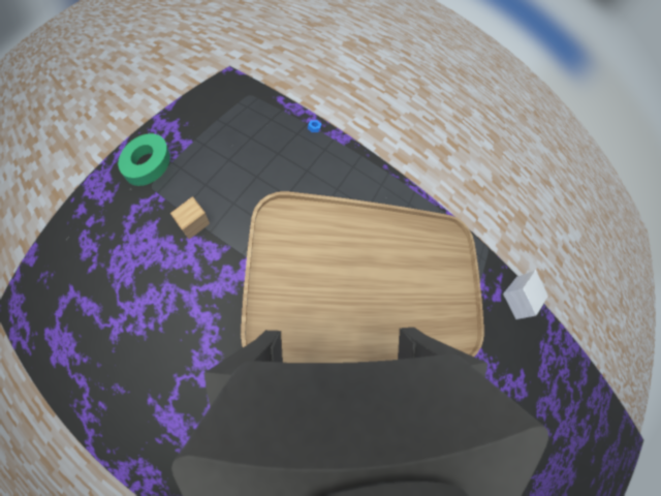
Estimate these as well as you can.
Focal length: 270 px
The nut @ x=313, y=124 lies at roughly 35.6 cm from the camera.
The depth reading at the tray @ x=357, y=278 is 29.8 cm.
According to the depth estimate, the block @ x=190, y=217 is 24.8 cm from the camera.
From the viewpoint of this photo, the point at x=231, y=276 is 27.1 cm away.
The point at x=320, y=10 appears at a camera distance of 166.5 cm.
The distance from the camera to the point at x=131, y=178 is 25.6 cm.
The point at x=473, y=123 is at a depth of 153.7 cm.
